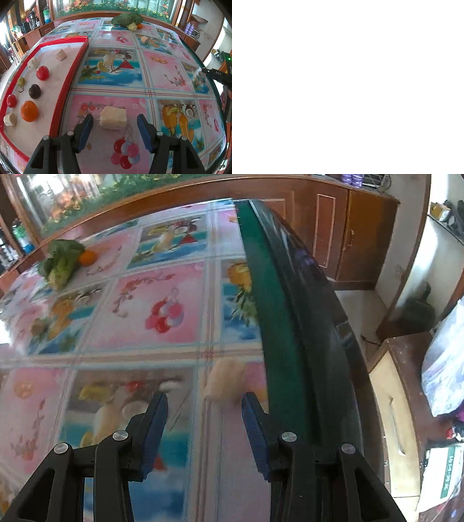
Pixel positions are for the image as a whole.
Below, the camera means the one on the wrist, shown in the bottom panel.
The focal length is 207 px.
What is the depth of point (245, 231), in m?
0.279
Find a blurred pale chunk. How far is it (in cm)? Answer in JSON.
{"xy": [224, 383], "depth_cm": 12.6}
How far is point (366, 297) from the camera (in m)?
1.040
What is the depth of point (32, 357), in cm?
21.1
